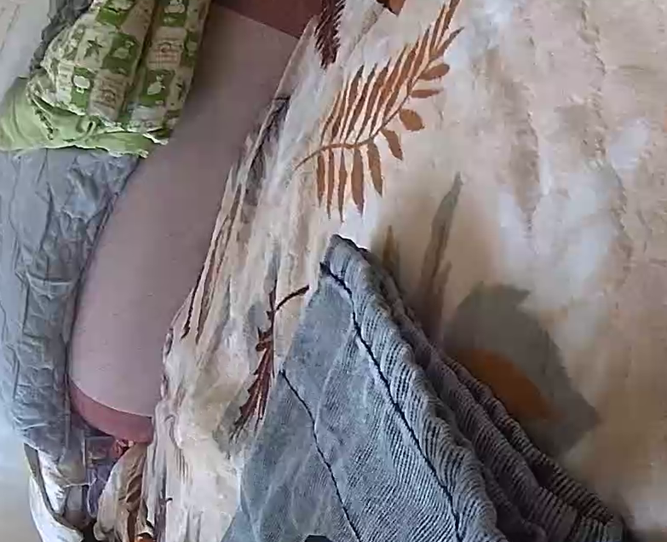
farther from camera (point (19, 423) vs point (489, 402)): point (19, 423)
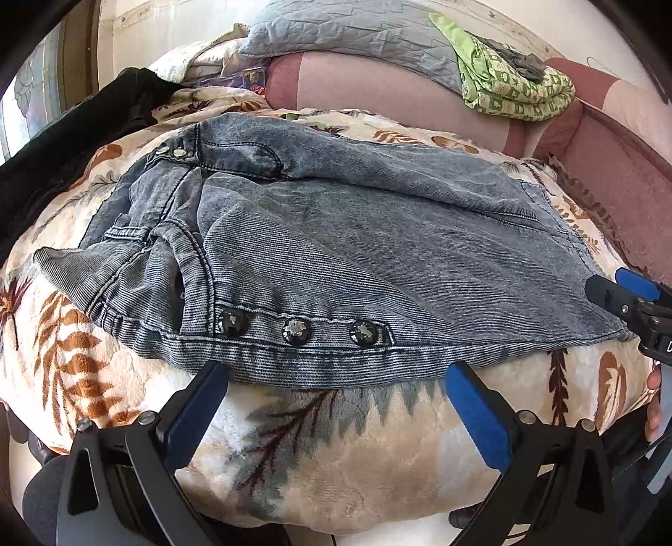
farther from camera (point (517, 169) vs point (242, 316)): point (517, 169)
